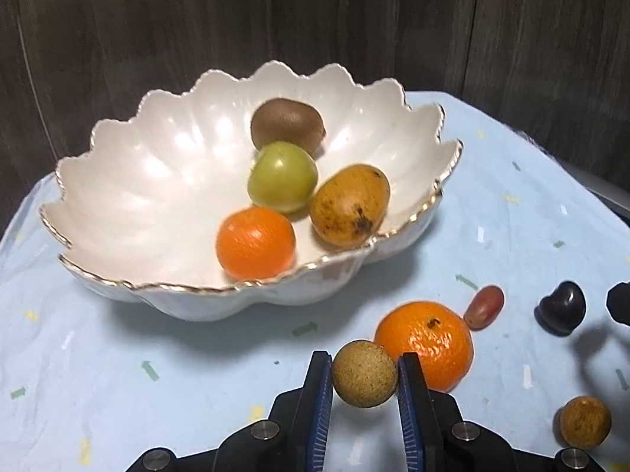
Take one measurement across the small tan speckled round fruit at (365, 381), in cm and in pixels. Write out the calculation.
Real span: about 2.2 cm
Edges: (365, 340), (365, 408)
Span in pixels = 408 - 340 = 68 px
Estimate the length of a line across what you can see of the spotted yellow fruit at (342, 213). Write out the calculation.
Real span: about 5.6 cm
Edges: (317, 236), (385, 176)
Span in pixels = sqrt((385 - 317)^2 + (236 - 176)^2) = 91 px
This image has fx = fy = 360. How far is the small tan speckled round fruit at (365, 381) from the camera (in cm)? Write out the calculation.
Depth = focal length * real span / span in pixels = 360 * 2.2 / 68 = 11.6 cm
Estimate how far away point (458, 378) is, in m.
0.153
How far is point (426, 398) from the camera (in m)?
0.090
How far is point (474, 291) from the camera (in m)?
0.213
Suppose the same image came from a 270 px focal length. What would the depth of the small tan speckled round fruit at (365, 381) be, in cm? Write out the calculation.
Depth = focal length * real span / span in pixels = 270 * 2.2 / 68 = 8.7 cm
